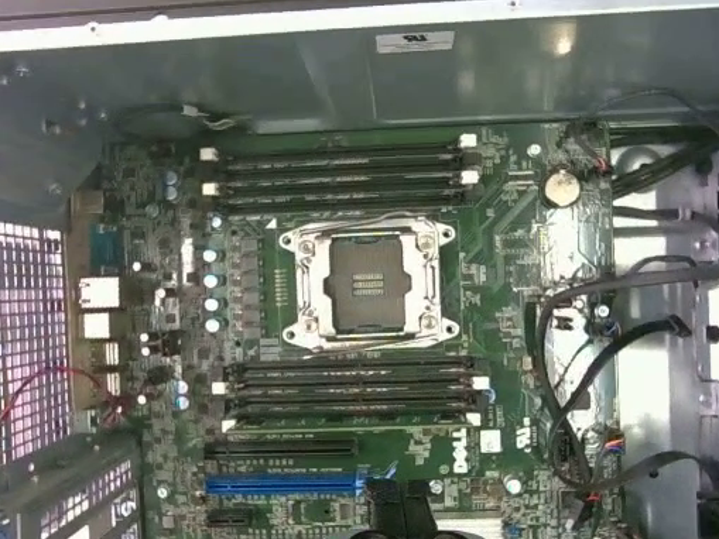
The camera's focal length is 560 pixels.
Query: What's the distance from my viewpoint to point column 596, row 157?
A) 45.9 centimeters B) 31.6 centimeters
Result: B
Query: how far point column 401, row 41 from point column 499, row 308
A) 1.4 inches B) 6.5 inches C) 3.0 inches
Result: B
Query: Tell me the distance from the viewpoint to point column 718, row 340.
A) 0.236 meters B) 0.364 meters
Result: A
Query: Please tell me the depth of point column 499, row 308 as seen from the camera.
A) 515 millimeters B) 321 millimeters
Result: B
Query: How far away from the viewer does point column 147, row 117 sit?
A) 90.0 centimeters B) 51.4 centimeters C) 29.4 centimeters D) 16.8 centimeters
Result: C
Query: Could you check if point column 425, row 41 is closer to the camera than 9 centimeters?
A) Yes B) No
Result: B
